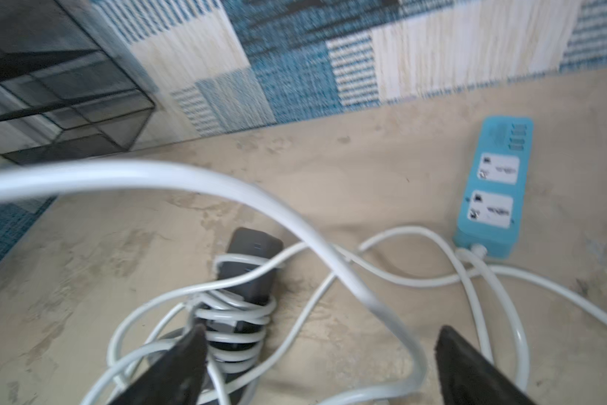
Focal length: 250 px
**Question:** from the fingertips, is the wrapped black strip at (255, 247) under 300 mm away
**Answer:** Yes

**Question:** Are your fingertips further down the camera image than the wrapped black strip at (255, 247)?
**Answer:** Yes

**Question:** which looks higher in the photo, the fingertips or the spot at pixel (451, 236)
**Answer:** The spot at pixel (451, 236)

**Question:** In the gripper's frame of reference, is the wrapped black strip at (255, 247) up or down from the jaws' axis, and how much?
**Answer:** 71 mm down

